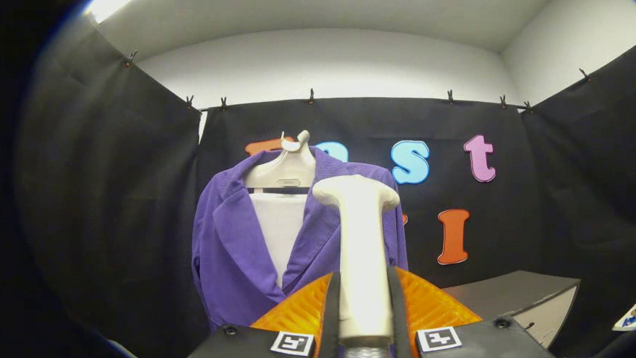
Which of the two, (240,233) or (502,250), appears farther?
(502,250)

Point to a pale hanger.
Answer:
(284, 169)

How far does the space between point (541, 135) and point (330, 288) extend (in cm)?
158.3

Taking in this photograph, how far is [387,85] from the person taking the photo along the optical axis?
1.710 meters

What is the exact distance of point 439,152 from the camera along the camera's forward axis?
3.471ft

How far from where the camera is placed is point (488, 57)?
5.597 feet

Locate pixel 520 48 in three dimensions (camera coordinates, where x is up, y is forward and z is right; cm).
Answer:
(154.6, 132.4, 191.8)

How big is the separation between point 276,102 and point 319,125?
1.104ft

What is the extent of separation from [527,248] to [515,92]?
1.819 metres

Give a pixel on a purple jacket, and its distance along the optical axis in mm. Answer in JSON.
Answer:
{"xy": [233, 253], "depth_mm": 406}

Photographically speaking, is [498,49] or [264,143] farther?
[498,49]

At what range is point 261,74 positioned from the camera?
72.78 inches

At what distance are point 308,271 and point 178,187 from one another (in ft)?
3.248

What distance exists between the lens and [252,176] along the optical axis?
0.506 metres

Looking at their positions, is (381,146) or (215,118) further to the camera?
(215,118)

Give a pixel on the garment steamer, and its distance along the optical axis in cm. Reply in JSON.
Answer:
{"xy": [360, 253], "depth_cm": 13.0}

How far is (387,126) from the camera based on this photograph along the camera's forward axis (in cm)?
115.7

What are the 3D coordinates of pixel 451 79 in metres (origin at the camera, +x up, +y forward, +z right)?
(1.023, 1.675, 1.134)

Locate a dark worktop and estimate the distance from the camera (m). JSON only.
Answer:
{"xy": [519, 293], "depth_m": 0.433}

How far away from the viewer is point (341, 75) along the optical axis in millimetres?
1773

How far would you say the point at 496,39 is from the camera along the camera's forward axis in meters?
1.526
